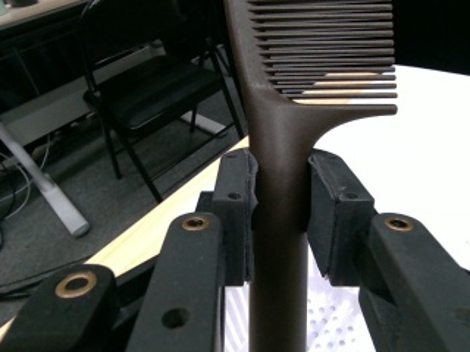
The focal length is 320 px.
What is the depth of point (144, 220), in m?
0.350
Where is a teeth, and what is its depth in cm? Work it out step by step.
Location: (325, 44)
Edges: (260, 52), (392, 52)
Span in the image = 392 - 260 = 132 px
True span ~ 4.3 cm
Depth = focal length * true span / span in the image = 320 * 4.3 / 132 = 10.4 cm
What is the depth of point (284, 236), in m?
0.100
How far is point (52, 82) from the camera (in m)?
1.404
